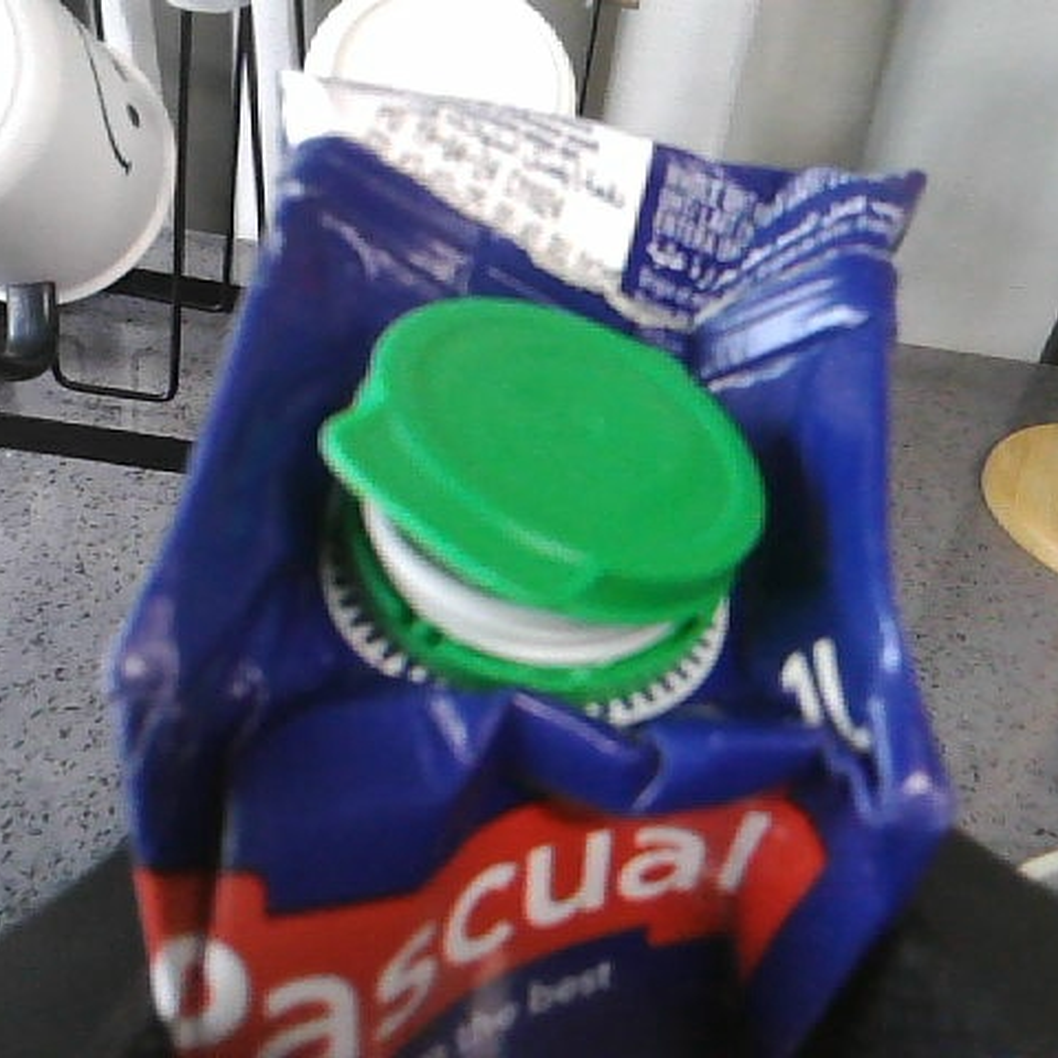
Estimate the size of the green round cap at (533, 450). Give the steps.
Real span ≈ 2.7 cm
Opposite edges: (370, 369), (743, 555)
Apparent span = √((743 - 370)² + (555 - 369)²) = 417 px
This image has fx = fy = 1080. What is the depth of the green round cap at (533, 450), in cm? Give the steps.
Depth = focal length · real span / apparent span = 1080 · 2.7 / 417 = 7.0 cm
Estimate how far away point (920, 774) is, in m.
0.06
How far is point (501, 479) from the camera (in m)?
0.07
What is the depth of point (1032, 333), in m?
0.55
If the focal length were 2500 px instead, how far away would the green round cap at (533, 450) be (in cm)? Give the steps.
Depth = focal length · real span / apparent span = 2500 · 2.7 / 417 = 16.2 cm
